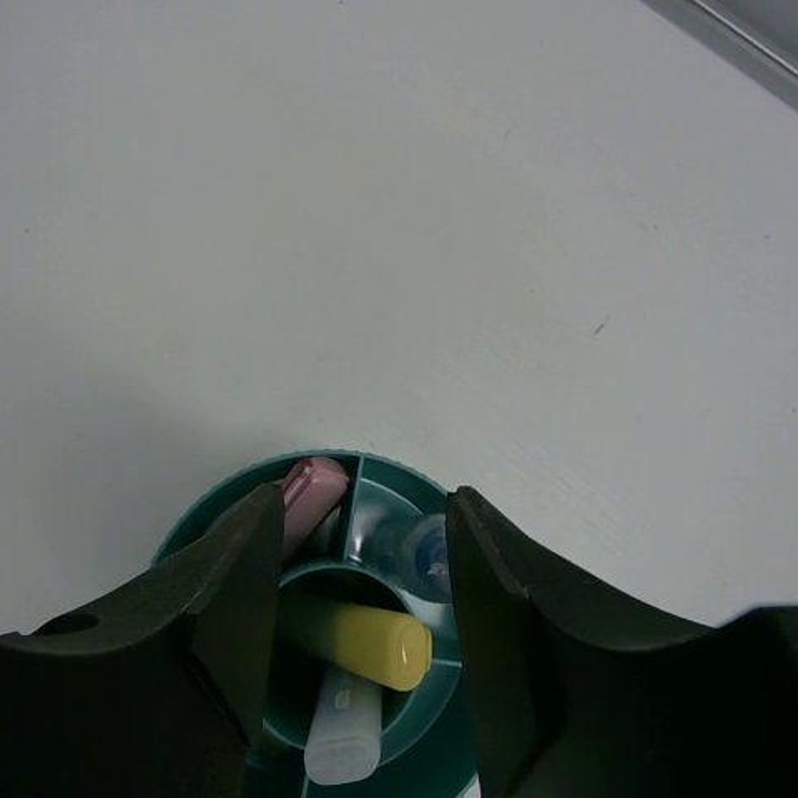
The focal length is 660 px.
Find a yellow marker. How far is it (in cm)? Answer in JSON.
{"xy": [376, 644], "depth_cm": 21.1}
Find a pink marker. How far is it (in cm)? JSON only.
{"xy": [315, 486], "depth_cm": 26.0}
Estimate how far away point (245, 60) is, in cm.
39.4
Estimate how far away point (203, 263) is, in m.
0.366
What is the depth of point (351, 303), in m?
0.372
